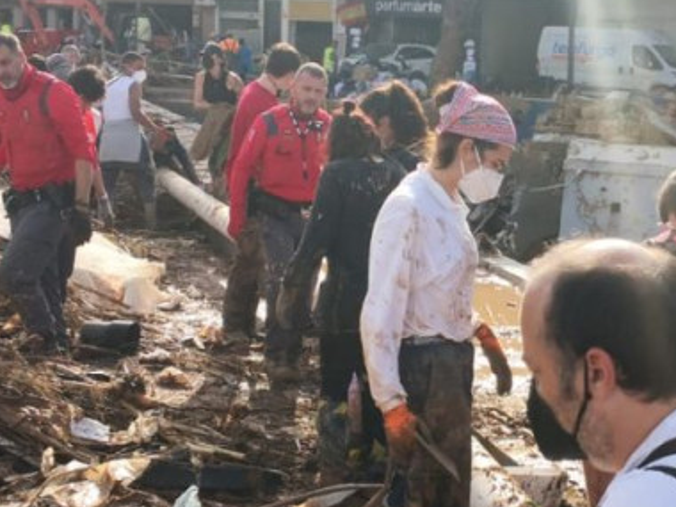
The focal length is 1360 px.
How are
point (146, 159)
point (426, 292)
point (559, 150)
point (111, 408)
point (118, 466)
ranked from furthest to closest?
point (559, 150) > point (146, 159) > point (111, 408) > point (118, 466) > point (426, 292)

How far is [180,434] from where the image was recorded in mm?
6773

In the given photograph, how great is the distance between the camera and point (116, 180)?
43.7 feet

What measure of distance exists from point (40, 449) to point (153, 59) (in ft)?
126

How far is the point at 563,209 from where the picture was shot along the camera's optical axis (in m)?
16.4

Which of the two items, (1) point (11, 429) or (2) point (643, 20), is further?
(2) point (643, 20)

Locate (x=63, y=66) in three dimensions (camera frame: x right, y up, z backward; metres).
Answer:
(-3.41, 2.33, -17.24)

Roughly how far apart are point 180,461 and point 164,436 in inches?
29.5

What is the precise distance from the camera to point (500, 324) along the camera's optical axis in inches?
412

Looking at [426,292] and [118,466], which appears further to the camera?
[118,466]

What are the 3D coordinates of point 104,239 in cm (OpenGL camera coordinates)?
(-193, 12, -1146)

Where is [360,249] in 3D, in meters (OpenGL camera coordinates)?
(0.10, 0.02, -5.98)

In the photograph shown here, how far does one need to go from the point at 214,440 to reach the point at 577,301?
504 cm

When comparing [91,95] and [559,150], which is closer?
[91,95]

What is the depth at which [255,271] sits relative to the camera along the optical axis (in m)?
8.96

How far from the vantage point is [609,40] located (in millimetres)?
35657

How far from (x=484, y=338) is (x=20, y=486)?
224cm

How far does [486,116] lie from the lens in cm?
442

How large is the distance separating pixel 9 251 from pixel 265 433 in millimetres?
2086

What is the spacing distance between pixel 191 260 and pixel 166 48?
3656cm

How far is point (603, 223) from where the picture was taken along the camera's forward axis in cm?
1622

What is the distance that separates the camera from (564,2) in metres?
46.3

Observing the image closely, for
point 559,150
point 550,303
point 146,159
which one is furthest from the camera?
point 559,150
